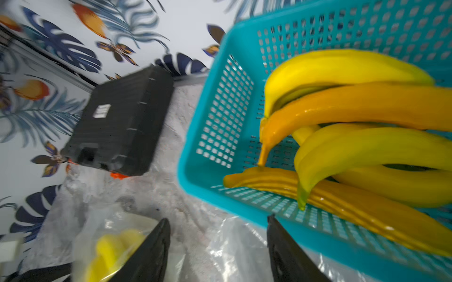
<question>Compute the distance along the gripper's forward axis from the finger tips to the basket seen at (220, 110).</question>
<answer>approx. 17.7cm</answer>
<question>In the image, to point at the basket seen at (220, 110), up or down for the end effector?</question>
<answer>up</answer>
